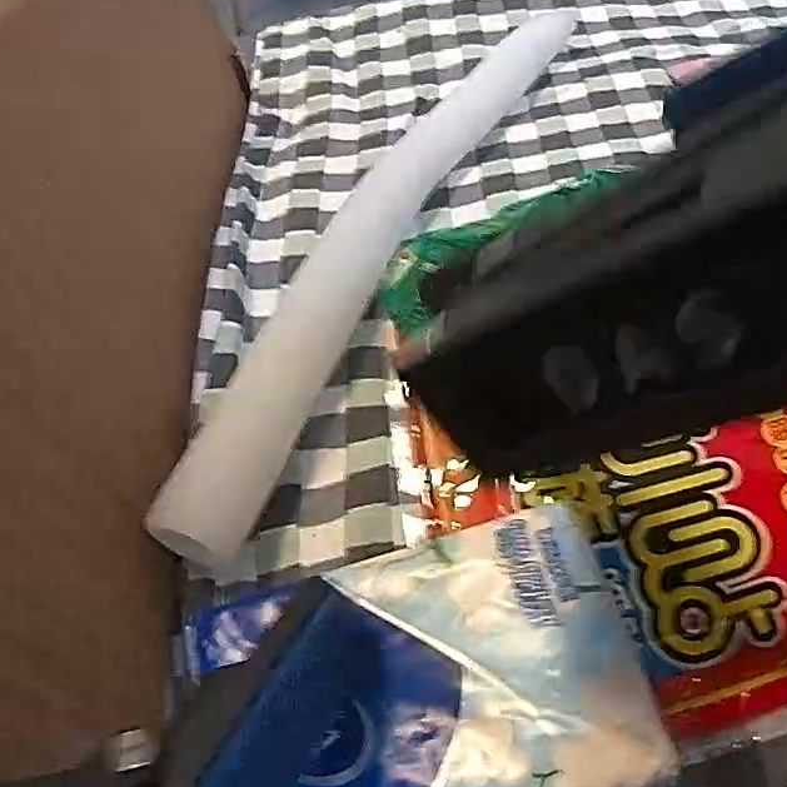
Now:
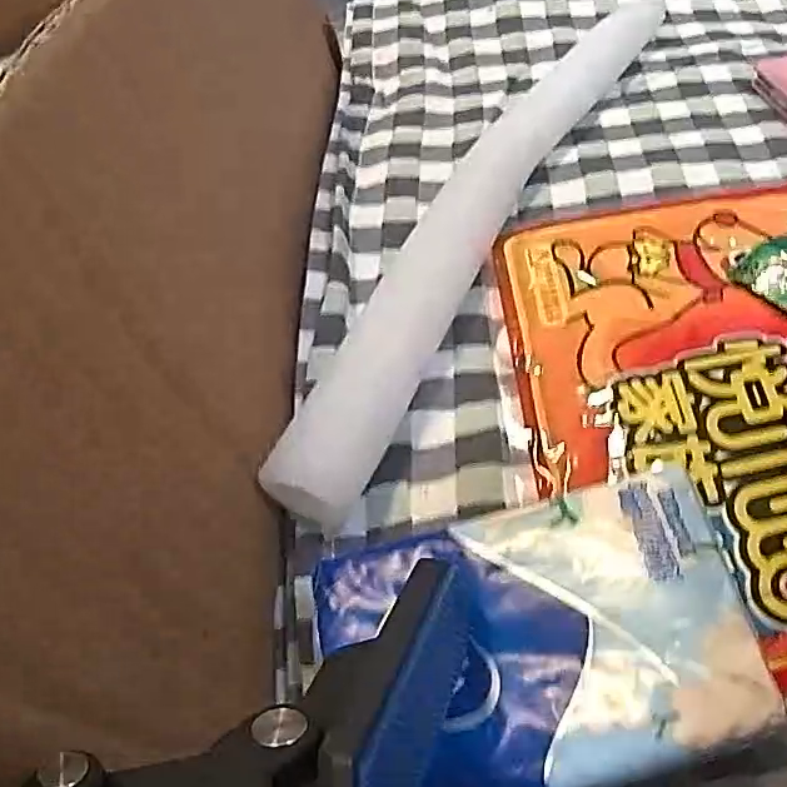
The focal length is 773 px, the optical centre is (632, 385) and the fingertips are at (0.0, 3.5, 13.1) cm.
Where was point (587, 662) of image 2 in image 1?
[462, 714]
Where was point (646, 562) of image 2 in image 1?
[522, 607]
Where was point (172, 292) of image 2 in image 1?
[58, 333]
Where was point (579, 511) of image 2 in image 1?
[455, 552]
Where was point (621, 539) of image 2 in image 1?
[496, 583]
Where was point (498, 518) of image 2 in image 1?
[376, 561]
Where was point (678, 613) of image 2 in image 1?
[556, 661]
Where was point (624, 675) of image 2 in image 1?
[500, 727]
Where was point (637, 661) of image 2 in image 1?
[513, 712]
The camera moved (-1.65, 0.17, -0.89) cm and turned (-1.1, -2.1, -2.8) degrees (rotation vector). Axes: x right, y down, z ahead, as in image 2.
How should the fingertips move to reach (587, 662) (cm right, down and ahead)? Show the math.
In image 1: (462, 714)
Lens distortion: too large to triangulate
Depth by eye: about 11.3 cm
Right of the camera: about -0.7 cm
Down from the camera: about 4.2 cm
From the fingertips = (right, down, depth) - fingertips = (-0.7, 4.2, 11.3) - (0.0, 3.5, 13.1) = (-0.7, 0.7, -1.8) cm
Would the fingertips close on that exact spot? yes
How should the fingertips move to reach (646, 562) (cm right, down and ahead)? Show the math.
In image 1: (522, 607)
Lens distortion: small
With the camera's turn undone = (522, 607) rotated by (1.1, 2.1, 2.8) degrees = (541, 585)
Parallax in x = 541 - 646 = -105 px
Pixels from centre = 541 - 632 = -91 px
Depth = (focal length * move right - pixels from centre * move ahead) / parallax = (773 * (-1.65) - (-91) * (-0.89)) / (-105) = (-1275.45 - 80.99) / (-105) = -1356.44 / (-105) = 12.9 cm
Right of the camera = (x - centre x) * depth / focal length = (646 - 632) * 12.9 / 773 = 0.2 cm
Down from the camera = (y - centre y) * depth / focal length = (562 - 385) * 12.9 / 773 = 3.0 cm
From the fingertips = (right, down, depth) - fingertips = (0.2, 3.0, 12.9) - (0.0, 3.5, 13.1) = (0.2, -0.5, -0.2) cm
Would the fingertips close on that exact spot? yes
